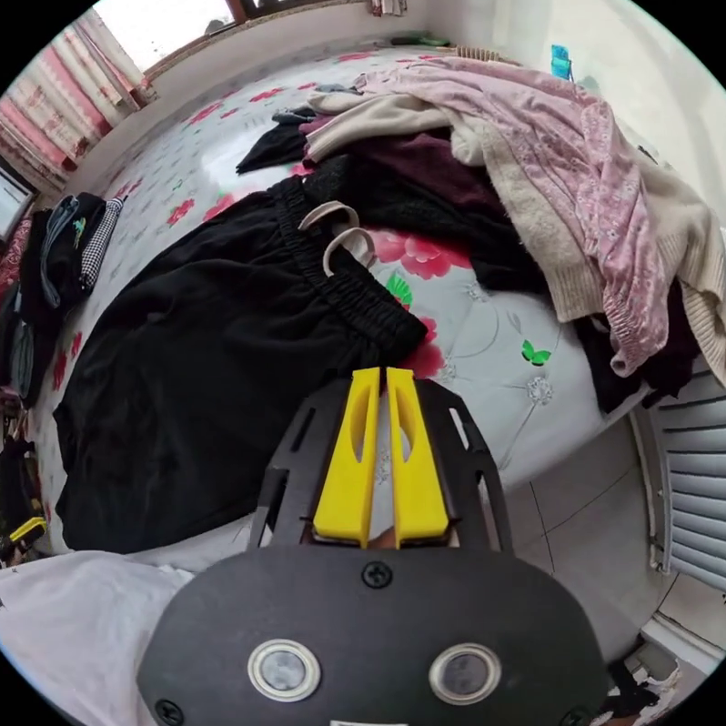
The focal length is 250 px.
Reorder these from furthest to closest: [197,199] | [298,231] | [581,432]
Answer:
[197,199] → [298,231] → [581,432]

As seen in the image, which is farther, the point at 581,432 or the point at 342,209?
the point at 342,209

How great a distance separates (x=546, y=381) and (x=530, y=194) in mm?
255

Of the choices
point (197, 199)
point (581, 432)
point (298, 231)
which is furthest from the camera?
point (197, 199)

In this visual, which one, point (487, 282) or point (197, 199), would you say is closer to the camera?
point (487, 282)

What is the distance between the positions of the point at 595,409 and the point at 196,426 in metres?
0.594

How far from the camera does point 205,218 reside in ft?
1.615

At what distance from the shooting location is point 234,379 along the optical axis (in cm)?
34.3

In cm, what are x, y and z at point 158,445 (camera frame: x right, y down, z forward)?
(-34.4, 13.2, 33.4)

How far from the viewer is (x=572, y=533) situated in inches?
35.99

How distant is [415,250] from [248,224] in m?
0.306

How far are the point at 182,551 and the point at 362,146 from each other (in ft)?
2.662

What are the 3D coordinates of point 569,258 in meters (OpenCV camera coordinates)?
(0.261, -0.137, 0.248)

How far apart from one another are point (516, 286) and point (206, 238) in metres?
0.570

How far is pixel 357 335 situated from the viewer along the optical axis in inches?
12.64

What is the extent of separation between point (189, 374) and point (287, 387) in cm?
19.0

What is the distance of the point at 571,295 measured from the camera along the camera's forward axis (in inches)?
10.42

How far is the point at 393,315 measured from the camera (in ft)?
1.026

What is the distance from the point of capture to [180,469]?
31.5cm

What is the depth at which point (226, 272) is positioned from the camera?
36.3 centimetres

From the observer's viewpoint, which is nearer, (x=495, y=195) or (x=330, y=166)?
(x=495, y=195)

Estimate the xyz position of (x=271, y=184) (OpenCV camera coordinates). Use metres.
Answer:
(-0.209, -0.408, 0.483)

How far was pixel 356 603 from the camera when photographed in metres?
0.037
